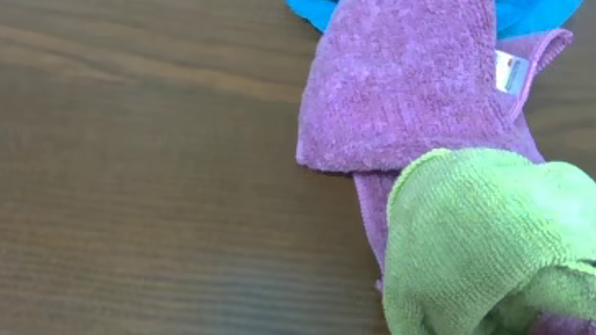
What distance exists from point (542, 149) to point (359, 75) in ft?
0.42

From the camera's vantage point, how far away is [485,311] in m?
0.17

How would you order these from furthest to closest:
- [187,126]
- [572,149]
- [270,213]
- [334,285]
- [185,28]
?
[185,28] > [572,149] > [187,126] > [270,213] > [334,285]

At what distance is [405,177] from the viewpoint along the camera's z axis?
23.0cm

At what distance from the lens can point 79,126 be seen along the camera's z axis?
28.1 centimetres

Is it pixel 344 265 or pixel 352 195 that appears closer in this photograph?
pixel 344 265

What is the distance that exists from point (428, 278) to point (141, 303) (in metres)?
0.12

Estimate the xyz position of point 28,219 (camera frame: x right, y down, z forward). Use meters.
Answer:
(-0.117, 0.023, 0.242)

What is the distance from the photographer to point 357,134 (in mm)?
265

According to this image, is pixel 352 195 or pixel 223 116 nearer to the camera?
pixel 352 195

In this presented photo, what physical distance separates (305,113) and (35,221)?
13.6cm

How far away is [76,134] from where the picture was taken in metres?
0.28

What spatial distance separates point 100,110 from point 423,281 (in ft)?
0.65

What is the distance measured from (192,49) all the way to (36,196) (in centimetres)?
12.9

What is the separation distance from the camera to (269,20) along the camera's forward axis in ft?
1.19

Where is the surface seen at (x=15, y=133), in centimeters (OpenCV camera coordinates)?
(-13.6, -1.6, 27.4)

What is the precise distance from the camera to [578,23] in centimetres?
41.6

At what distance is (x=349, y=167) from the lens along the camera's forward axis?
0.26 metres

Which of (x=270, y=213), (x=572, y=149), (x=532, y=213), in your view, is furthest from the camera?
(x=572, y=149)

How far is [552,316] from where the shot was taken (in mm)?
177

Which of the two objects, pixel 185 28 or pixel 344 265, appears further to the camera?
pixel 185 28

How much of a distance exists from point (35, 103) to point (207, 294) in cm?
14.2

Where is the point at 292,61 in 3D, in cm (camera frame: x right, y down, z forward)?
(-0.2, -6.5, 33.7)
